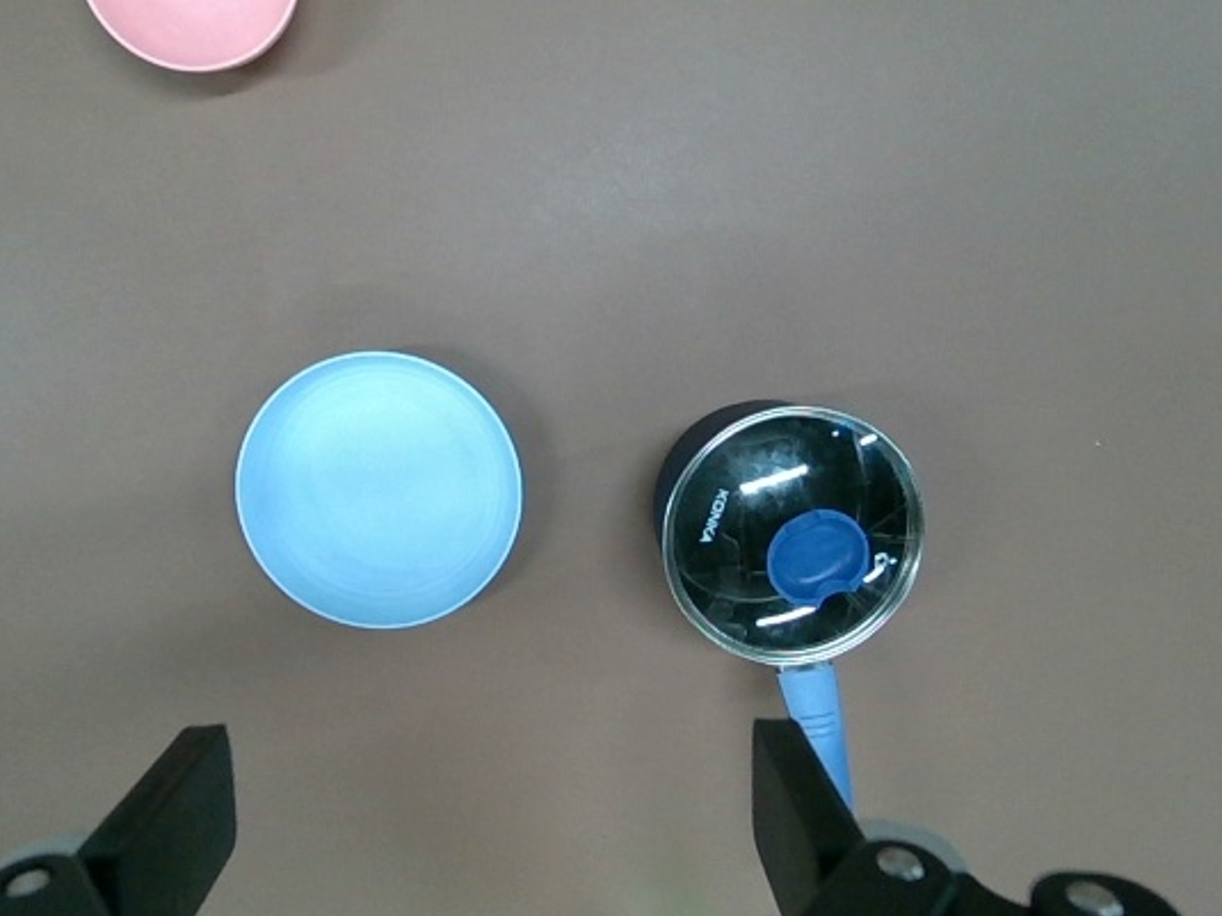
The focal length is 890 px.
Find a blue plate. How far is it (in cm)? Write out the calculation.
Position in the image: (375, 469)
Edge pixels: (236, 489), (521, 489)
Apparent size = 521 − 236 = 285 px
Real size ≈ 19.9 cm
Distance from the camera = focal length × real size ÷ apparent size = 890 × 19.9 ÷ 285 = 62.1 cm
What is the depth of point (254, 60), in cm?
60.1
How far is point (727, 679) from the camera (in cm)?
67.8
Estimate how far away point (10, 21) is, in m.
0.59
